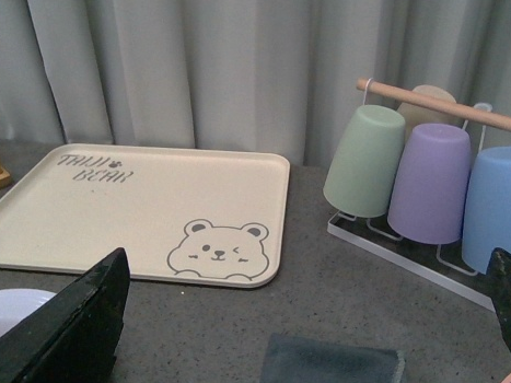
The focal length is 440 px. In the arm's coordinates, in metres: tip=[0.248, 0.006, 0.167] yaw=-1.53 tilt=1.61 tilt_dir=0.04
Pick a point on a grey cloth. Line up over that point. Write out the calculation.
Grey cloth: at (315, 380)
Going straight down, the gripper lands: below the image
Gap right in the image ≈ 0.029 m
Gap up in the image ≈ 0.156 m
Image right, in the arm's axes = (cos(yaw), sin(yaw)) = (cos(-1.53), sin(-1.53)) = (0.041, -0.999)
Image up, in the arm's axes = (-sin(yaw), cos(yaw)) = (0.999, 0.041)
Move = gap right * image right + gap up * image up = 0.029 * (0.041, -0.999) + 0.156 * (0.999, 0.041) = (0.157, -0.023) m
Goal = tip + move = (0.248, 0.006) + (0.157, -0.023) = (0.405, -0.017) m
Distance to move = sqrt(0.157^2 + (-0.023)^2) = 0.159 m
Lined up to begin with (within 0.02 m)? 0.159 >= 0.02, so no
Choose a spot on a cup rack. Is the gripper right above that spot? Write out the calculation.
Cup rack: at (440, 265)
Going straight down, the gripper lands: below the image
Gap right in the image ≈ 0.181 m
Gap up in the image ≈ 0.293 m
Image right, in the arm's axes = (cos(yaw), sin(yaw)) = (cos(-1.53), sin(-1.53)) = (0.041, -0.999)
Image up, in the arm's axes = (-sin(yaw), cos(yaw)) = (0.999, 0.041)
Move = gap right * image right + gap up * image up = 0.181 * (0.041, -0.999) + 0.293 * (0.999, 0.041) = (0.300, -0.169) m
Goal = tip + move = (0.248, 0.006) + (0.300, -0.169) = (0.548, -0.163) m
Distance to move = sqrt(0.300^2 + (-0.169)^2) = 0.344 m
Lined up (within 0.02 m)? 0.344 >= 0.02, so no
